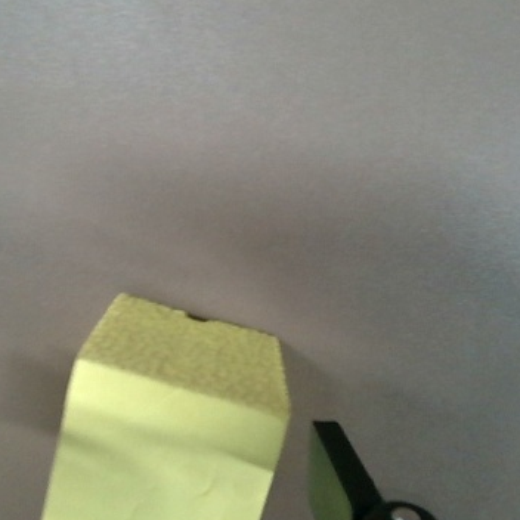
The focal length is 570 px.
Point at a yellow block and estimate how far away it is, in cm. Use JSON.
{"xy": [175, 423], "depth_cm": 14.8}
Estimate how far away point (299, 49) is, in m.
0.182
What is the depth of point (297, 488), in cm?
21.4
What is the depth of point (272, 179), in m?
0.191
